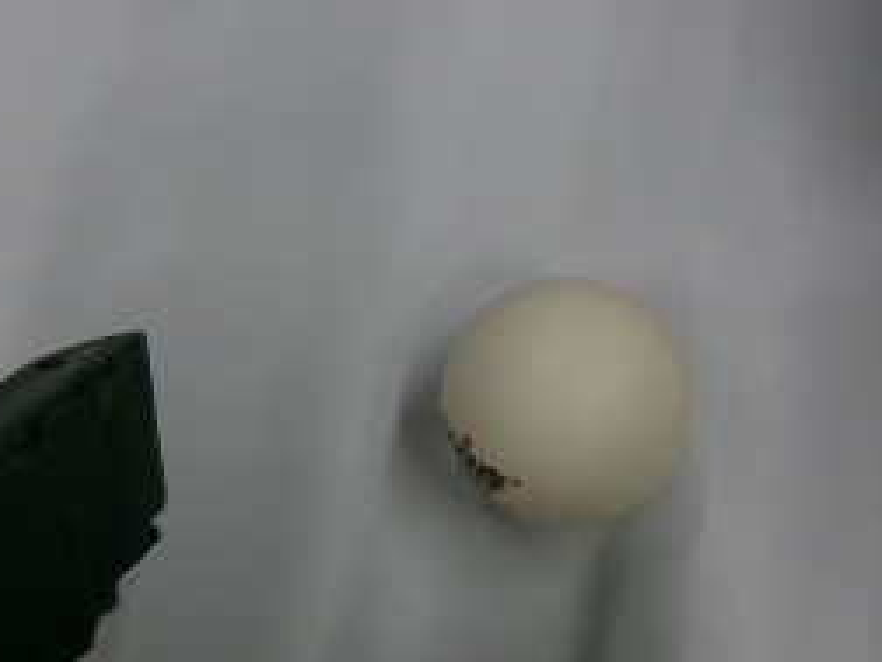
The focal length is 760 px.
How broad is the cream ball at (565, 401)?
38 mm.
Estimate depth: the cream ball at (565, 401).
107 mm.
